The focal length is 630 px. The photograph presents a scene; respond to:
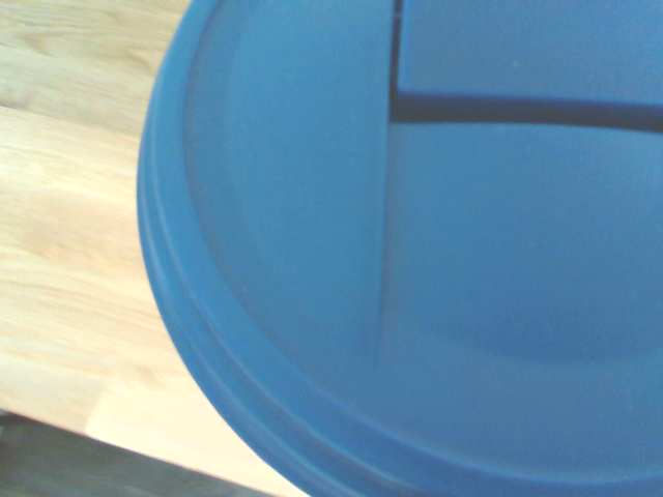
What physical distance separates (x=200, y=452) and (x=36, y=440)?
916mm

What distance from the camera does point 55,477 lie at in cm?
111.6

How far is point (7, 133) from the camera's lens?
18.21 inches

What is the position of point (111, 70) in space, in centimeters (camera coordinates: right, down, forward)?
(-16.6, -12.9, 47.3)

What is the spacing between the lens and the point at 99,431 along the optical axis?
0.385m

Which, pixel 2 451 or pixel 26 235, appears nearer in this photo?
pixel 26 235

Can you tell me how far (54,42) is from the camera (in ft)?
1.594

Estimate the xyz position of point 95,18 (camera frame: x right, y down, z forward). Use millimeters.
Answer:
(-183, -174, 491)

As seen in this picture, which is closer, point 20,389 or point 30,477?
point 20,389

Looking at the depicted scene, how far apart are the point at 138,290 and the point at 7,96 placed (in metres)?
0.191

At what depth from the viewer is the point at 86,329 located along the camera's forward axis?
1.337 feet

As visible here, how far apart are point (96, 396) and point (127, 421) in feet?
0.087

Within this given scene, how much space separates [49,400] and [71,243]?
0.103 metres

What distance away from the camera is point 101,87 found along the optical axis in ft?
1.540

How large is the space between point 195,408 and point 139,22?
29.6 cm

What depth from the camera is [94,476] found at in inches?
43.72

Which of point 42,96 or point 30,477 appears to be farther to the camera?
point 30,477

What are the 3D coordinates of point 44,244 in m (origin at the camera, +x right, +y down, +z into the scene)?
(-0.196, 0.001, 0.430)

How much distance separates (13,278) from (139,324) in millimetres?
95

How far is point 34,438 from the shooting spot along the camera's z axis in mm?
1141

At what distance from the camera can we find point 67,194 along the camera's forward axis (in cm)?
44.2
